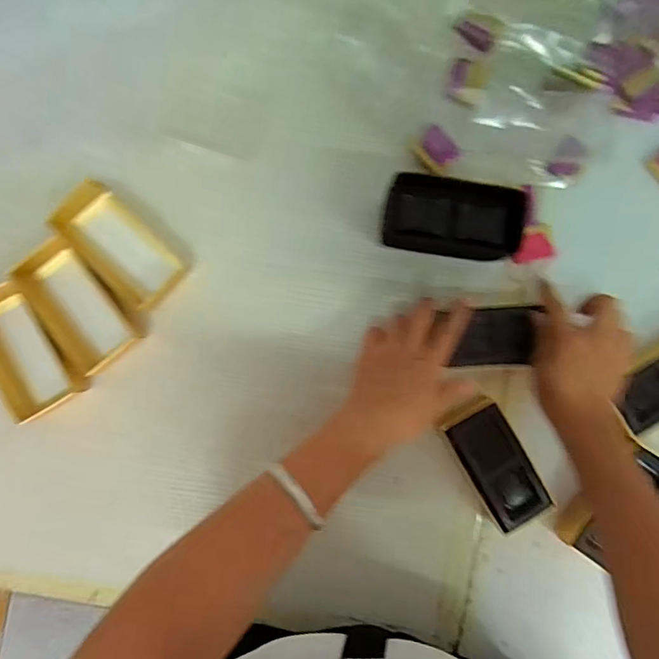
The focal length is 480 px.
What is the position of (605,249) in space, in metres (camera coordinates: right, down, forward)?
(0.270, -0.078, 0.466)

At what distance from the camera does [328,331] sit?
456mm

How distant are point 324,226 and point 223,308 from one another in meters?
0.124

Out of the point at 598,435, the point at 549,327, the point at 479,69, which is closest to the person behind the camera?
the point at 598,435

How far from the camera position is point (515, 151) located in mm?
460

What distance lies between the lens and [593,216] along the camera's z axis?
464mm

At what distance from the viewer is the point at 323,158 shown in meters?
0.448

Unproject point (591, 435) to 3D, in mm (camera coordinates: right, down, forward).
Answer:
(206, 83, 374)

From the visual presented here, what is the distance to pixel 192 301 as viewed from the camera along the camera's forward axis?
452 mm

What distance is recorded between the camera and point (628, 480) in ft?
1.163

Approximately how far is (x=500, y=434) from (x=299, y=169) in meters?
0.305

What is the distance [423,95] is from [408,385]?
279 millimetres

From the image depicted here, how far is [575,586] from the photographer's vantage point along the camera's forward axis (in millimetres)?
469

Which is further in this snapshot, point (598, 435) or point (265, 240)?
point (265, 240)

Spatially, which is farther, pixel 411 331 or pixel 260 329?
pixel 260 329

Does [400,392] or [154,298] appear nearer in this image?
[400,392]

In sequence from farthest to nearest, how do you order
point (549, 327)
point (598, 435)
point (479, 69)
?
point (479, 69) > point (549, 327) > point (598, 435)

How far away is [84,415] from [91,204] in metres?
0.200

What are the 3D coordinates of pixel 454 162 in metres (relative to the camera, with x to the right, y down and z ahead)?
(0.120, -0.160, 0.455)

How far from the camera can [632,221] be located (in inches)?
18.20

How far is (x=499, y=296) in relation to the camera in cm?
44.0

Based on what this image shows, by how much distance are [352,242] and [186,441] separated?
0.248 meters

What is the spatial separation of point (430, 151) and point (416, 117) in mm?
36
